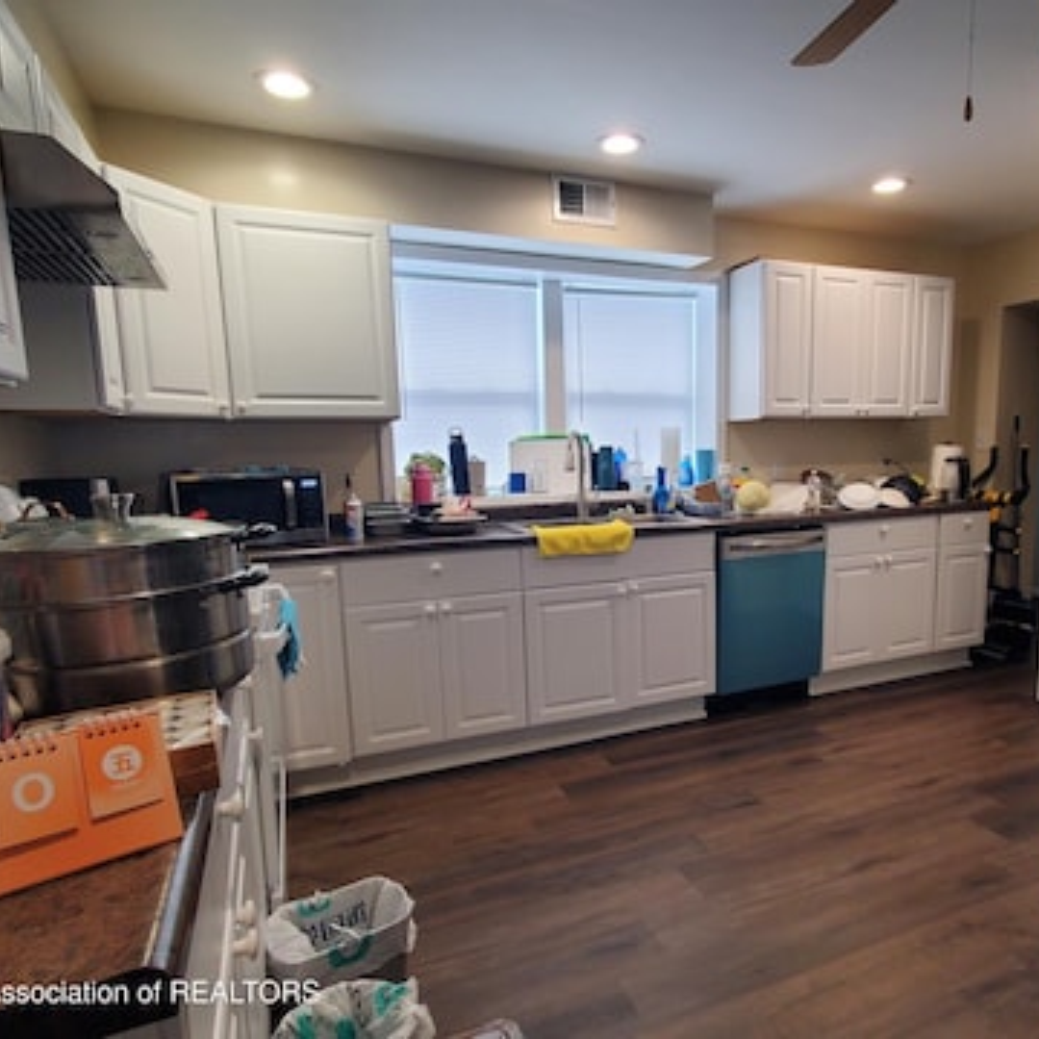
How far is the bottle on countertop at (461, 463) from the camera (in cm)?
316.2
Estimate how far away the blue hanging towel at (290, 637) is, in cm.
177.9
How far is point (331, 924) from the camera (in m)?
1.467
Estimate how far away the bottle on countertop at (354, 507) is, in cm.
266.4
